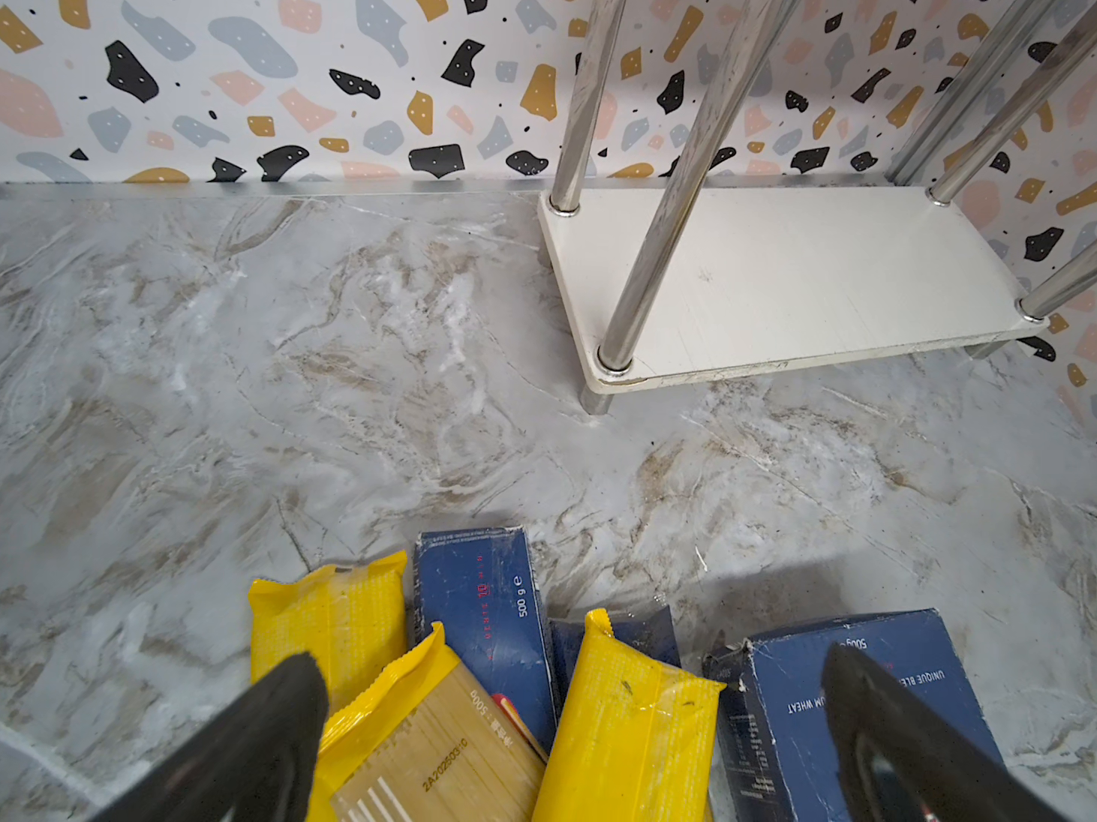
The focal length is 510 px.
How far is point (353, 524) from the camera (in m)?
0.347
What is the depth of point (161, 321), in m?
0.392
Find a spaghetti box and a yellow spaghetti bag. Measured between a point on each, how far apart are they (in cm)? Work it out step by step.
Spaghetti box: pixel (782, 763), depth ≈ 26.4 cm
Yellow spaghetti bag: pixel (626, 770), depth ≈ 25.7 cm
Difference in the image plane ≈ 8.2 cm
Depth difference = 26.4 - 25.7 = 0.7 cm
Distance = sqrt(difference in the image plane^2 + depth difference^2) = sqrt(8.2^2 + 0.7^2) = 8.2 cm
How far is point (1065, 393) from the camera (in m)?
0.600
